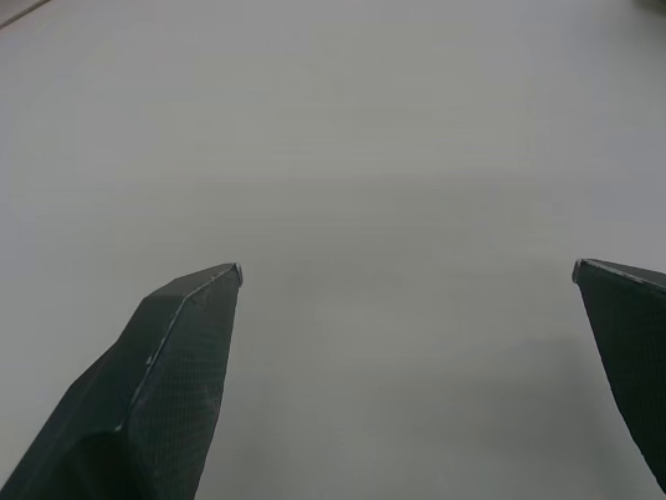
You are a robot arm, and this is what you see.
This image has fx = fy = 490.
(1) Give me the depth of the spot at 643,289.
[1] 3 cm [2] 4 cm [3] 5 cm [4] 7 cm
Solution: [4]
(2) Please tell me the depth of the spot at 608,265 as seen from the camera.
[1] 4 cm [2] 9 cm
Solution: [2]
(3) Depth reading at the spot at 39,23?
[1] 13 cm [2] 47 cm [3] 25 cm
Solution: [3]
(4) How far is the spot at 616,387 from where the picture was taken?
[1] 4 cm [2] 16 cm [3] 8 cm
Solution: [3]
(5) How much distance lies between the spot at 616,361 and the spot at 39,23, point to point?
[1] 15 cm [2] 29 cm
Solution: [2]
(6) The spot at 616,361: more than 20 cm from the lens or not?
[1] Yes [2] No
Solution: [2]
